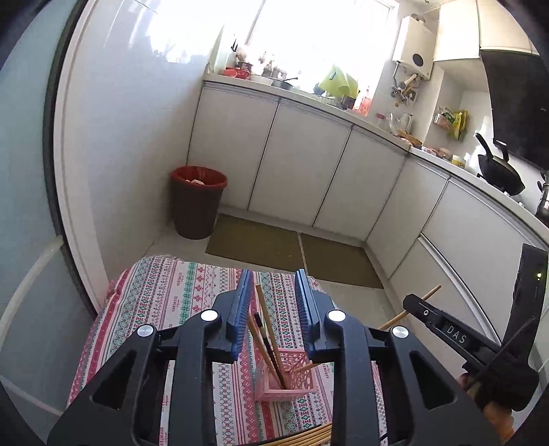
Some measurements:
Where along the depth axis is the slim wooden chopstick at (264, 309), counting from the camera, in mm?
~260 mm.
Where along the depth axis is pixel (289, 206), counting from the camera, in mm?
~1201 mm.
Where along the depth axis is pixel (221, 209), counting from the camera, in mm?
~1207 mm.
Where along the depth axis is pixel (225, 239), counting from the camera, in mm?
~1057 mm.
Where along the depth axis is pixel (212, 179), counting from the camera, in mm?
~1016 mm.
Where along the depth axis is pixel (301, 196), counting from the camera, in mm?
~1165 mm.
